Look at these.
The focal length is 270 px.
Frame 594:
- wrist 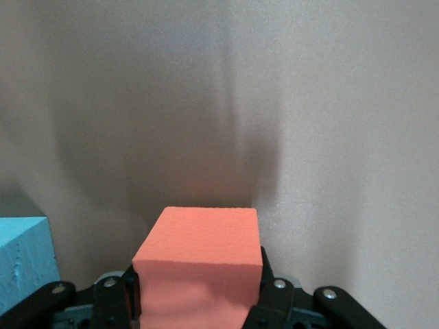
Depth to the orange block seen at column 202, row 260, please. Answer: About 12.0 centimeters
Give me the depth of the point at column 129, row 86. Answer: About 16.4 centimeters
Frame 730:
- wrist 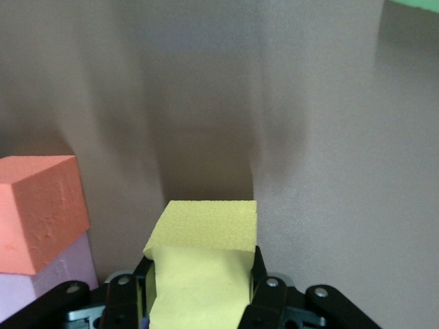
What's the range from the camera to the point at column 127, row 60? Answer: About 17.8 centimeters
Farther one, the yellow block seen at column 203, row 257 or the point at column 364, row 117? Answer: The point at column 364, row 117
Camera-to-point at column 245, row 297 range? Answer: About 13.2 centimeters
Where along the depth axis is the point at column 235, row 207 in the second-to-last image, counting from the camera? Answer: About 18.1 centimeters
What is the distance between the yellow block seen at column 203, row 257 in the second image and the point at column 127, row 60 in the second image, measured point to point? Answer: About 13.7 centimeters
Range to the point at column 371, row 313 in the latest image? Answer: About 21.1 centimeters
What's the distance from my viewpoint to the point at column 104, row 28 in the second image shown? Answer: About 17.3 centimeters
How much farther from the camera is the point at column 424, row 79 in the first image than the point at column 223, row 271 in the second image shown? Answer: 2.8 centimeters
